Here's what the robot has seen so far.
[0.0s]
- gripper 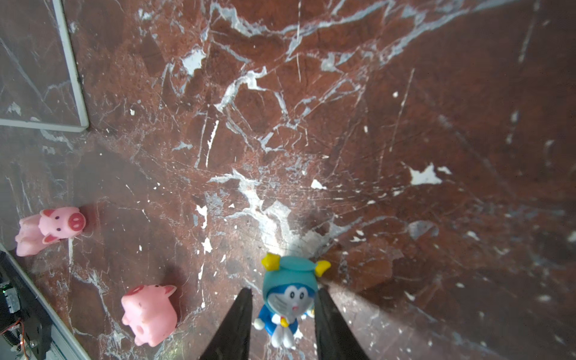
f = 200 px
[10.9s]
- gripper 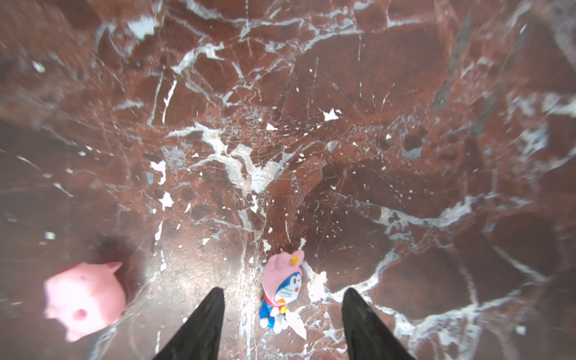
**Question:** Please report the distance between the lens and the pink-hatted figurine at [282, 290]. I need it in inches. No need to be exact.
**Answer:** about 5 inches

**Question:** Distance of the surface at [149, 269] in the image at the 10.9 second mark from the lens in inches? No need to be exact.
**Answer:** about 6 inches

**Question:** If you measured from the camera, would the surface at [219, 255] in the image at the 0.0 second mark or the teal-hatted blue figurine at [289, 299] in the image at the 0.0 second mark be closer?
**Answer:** the teal-hatted blue figurine at [289, 299] in the image at the 0.0 second mark

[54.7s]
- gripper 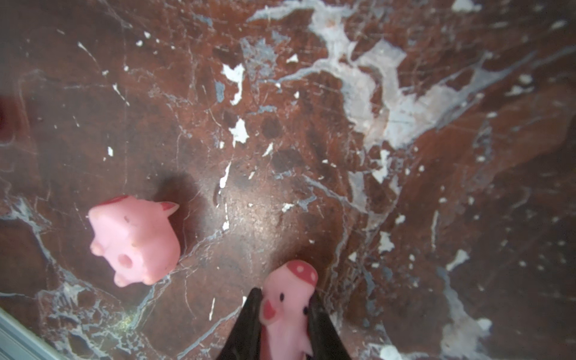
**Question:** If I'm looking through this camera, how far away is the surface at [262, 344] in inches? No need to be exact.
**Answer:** about 3 inches

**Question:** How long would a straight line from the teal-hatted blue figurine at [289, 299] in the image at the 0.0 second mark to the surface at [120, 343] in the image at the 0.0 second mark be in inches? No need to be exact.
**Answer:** about 9 inches

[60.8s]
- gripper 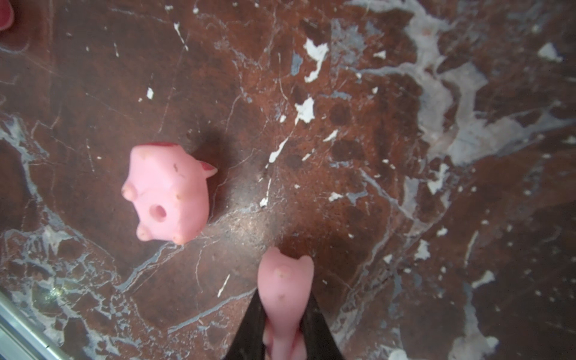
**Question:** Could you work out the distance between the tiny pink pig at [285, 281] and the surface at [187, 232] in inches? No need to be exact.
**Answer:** about 2 inches

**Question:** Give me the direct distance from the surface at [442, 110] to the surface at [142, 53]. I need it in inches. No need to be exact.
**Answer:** about 6 inches

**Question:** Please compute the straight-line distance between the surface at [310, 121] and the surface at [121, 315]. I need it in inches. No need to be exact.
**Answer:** about 6 inches

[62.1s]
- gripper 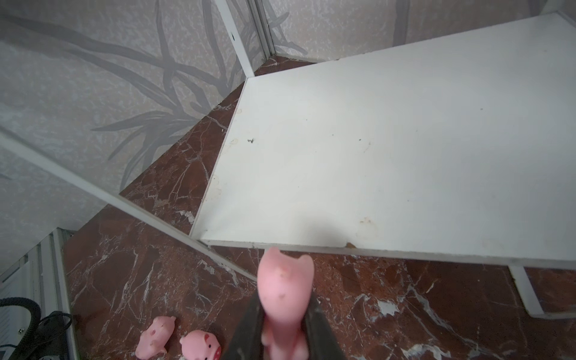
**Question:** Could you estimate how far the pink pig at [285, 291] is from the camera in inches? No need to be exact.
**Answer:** about 3 inches

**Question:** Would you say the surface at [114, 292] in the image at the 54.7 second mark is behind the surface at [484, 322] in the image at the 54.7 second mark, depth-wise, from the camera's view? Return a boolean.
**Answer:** true

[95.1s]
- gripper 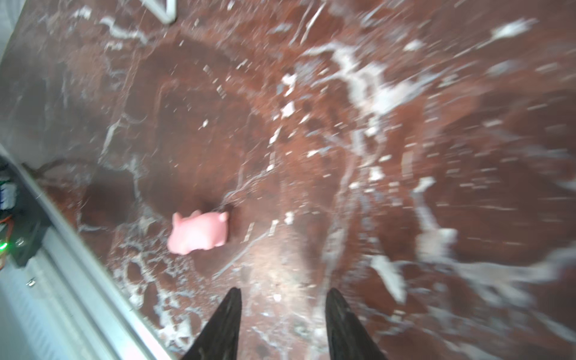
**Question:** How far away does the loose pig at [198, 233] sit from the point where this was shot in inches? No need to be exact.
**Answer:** about 6 inches

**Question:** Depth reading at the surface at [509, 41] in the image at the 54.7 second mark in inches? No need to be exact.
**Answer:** about 3 inches

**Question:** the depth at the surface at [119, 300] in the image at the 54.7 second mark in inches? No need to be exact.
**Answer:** about 6 inches

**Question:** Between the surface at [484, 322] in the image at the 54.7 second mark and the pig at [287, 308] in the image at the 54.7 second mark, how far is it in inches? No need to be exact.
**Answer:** about 3 inches

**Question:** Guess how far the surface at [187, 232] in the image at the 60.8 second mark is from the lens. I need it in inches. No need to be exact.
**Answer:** about 4 inches

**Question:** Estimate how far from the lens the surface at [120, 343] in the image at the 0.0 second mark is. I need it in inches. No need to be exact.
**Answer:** about 9 inches

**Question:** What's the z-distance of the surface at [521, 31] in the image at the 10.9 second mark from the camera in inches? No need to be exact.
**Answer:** about 7 inches

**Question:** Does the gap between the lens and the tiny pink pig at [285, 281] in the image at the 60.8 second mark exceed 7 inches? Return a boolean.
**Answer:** false

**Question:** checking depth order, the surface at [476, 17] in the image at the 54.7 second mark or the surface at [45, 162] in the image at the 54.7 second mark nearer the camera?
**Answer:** the surface at [476, 17] in the image at the 54.7 second mark

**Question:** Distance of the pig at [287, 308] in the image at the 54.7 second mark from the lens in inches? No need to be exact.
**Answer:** about 3 inches

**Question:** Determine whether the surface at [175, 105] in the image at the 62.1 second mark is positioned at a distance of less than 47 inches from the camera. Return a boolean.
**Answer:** true

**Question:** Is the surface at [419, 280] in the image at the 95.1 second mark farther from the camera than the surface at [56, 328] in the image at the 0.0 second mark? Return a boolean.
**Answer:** false

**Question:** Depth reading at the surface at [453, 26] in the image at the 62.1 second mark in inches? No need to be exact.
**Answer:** about 14 inches

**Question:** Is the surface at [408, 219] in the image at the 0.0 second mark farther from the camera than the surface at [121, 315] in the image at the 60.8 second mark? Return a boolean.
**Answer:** false

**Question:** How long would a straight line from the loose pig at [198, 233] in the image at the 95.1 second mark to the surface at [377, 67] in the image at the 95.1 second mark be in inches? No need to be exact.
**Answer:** about 7 inches

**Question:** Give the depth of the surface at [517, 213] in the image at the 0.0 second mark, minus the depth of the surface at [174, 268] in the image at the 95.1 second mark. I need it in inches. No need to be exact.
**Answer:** -4 inches

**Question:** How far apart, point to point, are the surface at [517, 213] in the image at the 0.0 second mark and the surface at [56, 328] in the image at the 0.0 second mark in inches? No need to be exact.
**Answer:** about 19 inches

